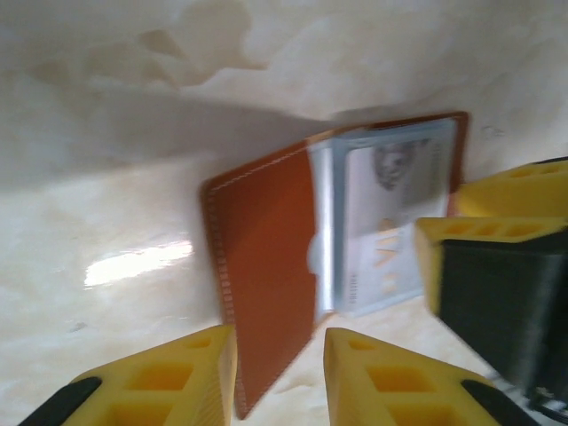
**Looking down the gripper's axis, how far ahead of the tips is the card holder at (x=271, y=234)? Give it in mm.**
65

